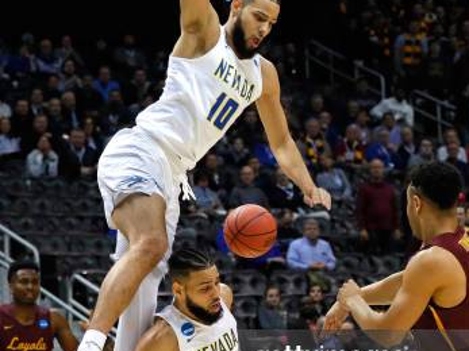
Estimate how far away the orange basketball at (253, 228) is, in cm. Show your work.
Edge pixels: (250, 203), (250, 259)
Actual size ≈ 28.1 cm
Size in the image = 259 - 203 = 56 px
Focal length ≈ 1420 px
Depth = focal length × actual size / size in the image = 1420 × 28.1 / 56 = 712.5 cm
